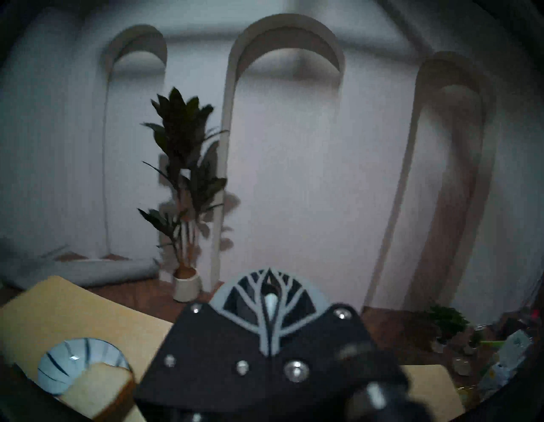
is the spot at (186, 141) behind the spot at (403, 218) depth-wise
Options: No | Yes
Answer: No
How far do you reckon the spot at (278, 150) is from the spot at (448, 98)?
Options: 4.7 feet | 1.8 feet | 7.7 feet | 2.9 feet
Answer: 4.7 feet
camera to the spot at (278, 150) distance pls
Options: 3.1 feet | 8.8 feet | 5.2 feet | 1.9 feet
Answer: 5.2 feet
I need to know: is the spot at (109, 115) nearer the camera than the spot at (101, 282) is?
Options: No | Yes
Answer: No
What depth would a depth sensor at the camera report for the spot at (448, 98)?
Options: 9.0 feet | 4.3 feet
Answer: 4.3 feet
